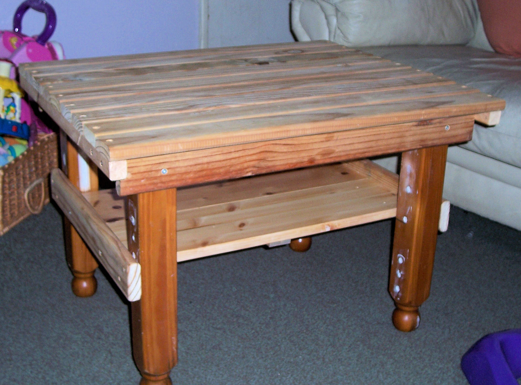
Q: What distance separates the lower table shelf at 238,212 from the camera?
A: 193 centimetres.
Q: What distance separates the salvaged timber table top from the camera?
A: 171 centimetres.
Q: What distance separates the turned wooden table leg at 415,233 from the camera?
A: 194 centimetres.
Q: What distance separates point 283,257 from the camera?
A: 234 centimetres.
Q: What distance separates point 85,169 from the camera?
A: 200 centimetres.
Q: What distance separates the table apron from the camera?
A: 169 centimetres.
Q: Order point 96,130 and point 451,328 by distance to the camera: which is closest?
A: Point 96,130.
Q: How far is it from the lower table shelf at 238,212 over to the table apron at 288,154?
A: 28 centimetres.
